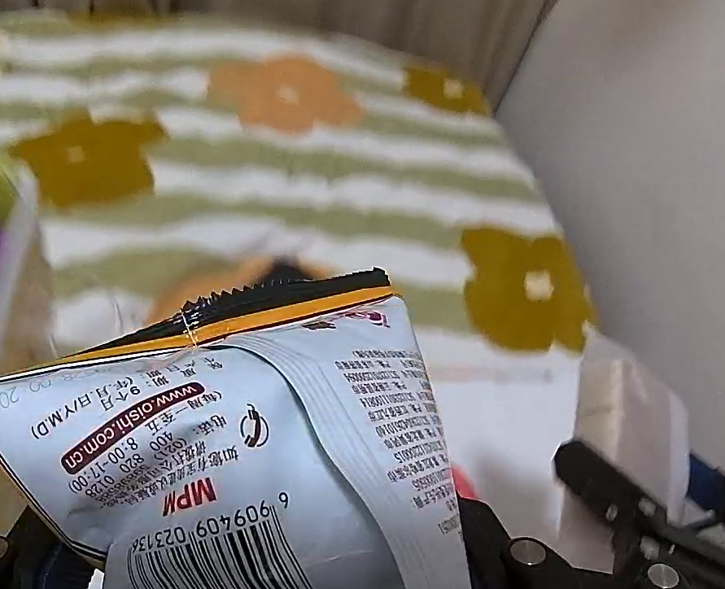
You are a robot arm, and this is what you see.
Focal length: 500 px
silver chip bag (x, y) = (x=254, y=503)
the point at (x=159, y=466) distance from the point at (x=178, y=260) = 0.534 m.
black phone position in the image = Not in frame.
dist the point at (x=108, y=460) to the point at (x=289, y=255) = 0.590 m.
